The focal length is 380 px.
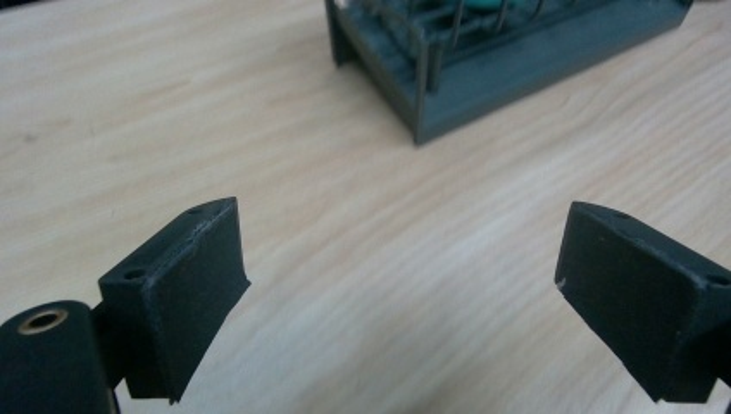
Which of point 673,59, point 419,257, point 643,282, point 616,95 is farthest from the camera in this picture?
point 673,59

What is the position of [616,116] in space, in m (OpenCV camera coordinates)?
(0.138, -0.050, 0.205)

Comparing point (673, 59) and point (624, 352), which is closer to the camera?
point (624, 352)

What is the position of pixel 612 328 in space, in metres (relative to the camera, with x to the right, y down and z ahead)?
(0.051, 0.025, 0.076)

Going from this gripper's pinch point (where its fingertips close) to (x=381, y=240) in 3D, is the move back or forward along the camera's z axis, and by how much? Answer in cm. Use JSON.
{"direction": "forward", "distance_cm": 4.7}

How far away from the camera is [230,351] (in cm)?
13.5

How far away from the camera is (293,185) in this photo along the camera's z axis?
0.182 meters

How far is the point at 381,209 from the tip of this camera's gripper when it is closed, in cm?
5.8

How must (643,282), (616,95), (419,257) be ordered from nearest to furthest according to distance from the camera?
(643,282) < (419,257) < (616,95)

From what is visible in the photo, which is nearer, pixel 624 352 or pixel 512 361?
pixel 624 352

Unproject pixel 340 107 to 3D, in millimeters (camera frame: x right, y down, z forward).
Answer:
(-15, -58, 217)

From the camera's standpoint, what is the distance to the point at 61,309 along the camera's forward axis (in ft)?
0.198

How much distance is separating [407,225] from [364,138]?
60 mm

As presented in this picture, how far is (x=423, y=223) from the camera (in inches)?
6.52

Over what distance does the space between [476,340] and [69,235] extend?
7.13 inches

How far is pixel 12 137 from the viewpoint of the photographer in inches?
8.36

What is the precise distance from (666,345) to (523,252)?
0.092 metres

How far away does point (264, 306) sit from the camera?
145 mm

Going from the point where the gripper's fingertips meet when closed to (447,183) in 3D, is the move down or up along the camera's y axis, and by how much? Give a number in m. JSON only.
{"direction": "up", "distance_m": 0.019}

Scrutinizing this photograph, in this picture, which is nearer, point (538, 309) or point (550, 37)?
point (538, 309)

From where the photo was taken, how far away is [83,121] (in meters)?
0.220

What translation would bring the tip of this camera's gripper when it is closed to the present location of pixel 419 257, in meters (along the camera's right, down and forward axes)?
(0.013, 0.013, 0.042)

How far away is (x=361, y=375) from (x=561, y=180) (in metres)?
0.128

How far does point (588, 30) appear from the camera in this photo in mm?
231

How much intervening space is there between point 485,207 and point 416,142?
0.050 m

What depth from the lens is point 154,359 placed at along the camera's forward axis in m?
0.063

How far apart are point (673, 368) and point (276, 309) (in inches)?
4.68
